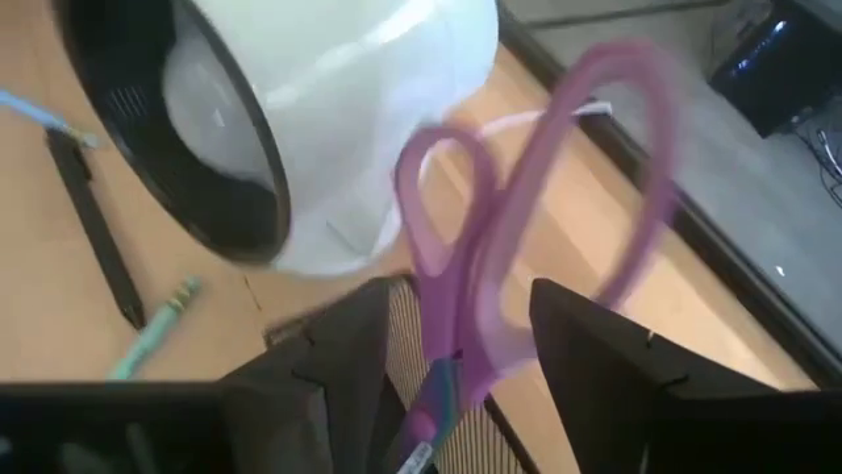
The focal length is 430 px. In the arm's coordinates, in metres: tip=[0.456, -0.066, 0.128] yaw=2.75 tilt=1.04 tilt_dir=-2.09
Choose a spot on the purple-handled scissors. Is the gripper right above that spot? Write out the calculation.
Purple-handled scissors: pixel (507, 231)
Going straight down, the gripper lands at: (440, 341)
Offset right in the picture ≈ 0.011 m
Offset up in the picture ≈ 0.019 m
Picture right, in the arm's axes = (cos(yaw), sin(yaw)) = (cos(2.75), sin(2.75)) = (-0.924, 0.382)
Picture up, in the arm's axes = (-sin(yaw), cos(yaw)) = (-0.382, -0.924)
Move = offset right × picture right + offset up × picture up = 0.011 × (-0.924, 0.382) + 0.019 × (-0.382, -0.924) = (-0.017, -0.013) m
Goal = tip + move = (0.456, -0.066) + (-0.017, -0.013) = (0.439, -0.079) m
Distance to move = √((-0.017)² + (-0.013)²) = 0.021 m
Lined up (within 0.02 m)? 0.021 ≥ 0.02, so no
